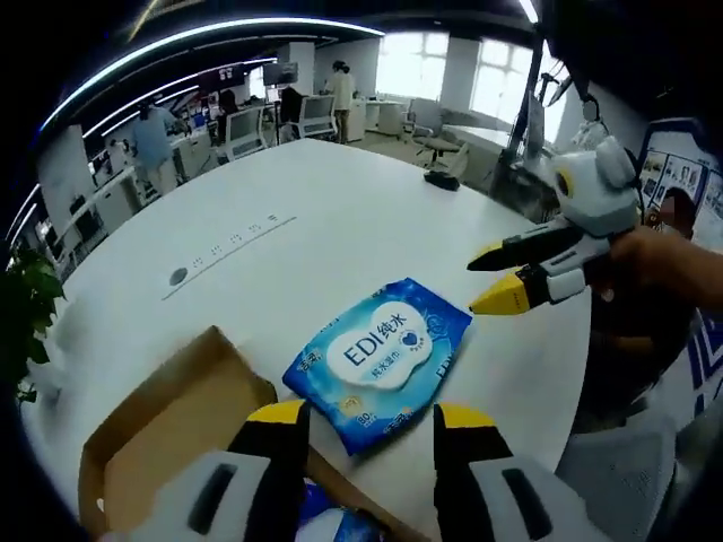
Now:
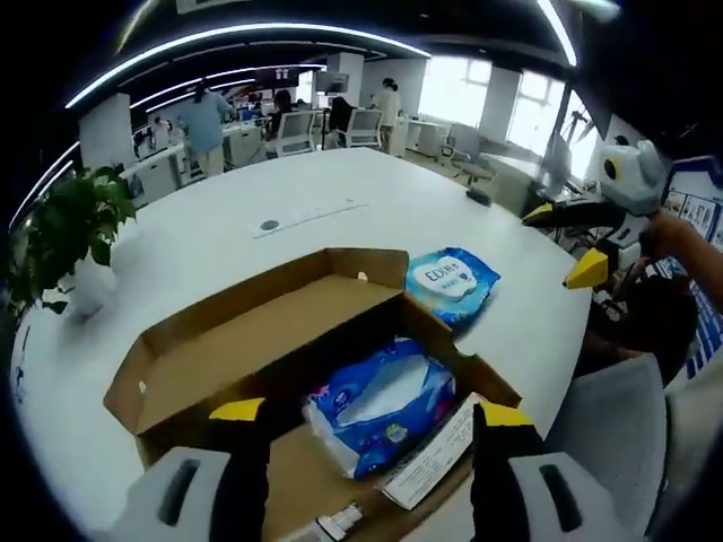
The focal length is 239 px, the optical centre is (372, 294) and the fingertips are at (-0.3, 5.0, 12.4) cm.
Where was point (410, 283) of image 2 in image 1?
[321, 375]
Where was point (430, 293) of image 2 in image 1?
[354, 387]
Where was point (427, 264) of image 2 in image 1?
[351, 330]
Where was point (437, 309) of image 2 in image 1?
[362, 418]
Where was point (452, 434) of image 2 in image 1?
out of view
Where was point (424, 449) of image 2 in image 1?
out of view
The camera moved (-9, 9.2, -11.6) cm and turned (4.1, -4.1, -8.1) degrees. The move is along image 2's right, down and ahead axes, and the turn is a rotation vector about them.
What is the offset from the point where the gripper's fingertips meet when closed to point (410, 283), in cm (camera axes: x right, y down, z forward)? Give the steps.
Match in image 1: (321, 375)
Lens distortion: small
Without the rotation = (321, 375) rotated by (-4.1, 4.1, 8.1) degrees = (325, 386)
Shift in y = 386 - 283 = 103 px
Pixels from centre = 386 - 294 = 92 px
Depth = (focal length × move down - pixels from centre × move ahead) / shift = (239 × 9.2 - 92 × (-11.6)) / 103 = (2198.8 - (-1067.2)) / 103 = 3266 / 103 = 31.7 cm
Right of the camera = (x - centre x) × depth / focal length = (410 - 372) × 31.7 / 239 = 5.0 cm
Down from the camera = (y - centre y) × depth / focal length = (283 - 294) × 31.7 / 239 = -1.5 cm
Offset = (right, down, depth) - fingertips = (5.0, -1.5, 31.7) - (-0.3, 5.0, 12.4) = (5.3, -6.5, 19.3) cm
Between the fingers? no
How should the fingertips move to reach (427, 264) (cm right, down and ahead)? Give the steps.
Match in image 1: (351, 330)
Lens distortion: small
Without the rotation = (351, 330) rotated by (-4.1, 4.1, 8.1) degrees = (362, 345)
Shift in y = 345 - 264 = 81 px
Pixels from centre = 345 - 294 = 51 px
Depth = (focal length × move down - pixels from centre × move ahead) / shift = (239 × 9.2 - 51 × (-11.6)) / 81 = (2198.8 - (-591.6)) / 81 = 2790.4 / 81 = 34.4 cm
Right of the camera ≈ 8.1 cm
Down from the camera ≈ -4.4 cm
Offset = (right, down, depth) - fingertips = (8.1, -4.4, 34.4) - (-0.3, 5.0, 12.4) = (8.4, -9.4, 22.0) cm
Between the fingers? no
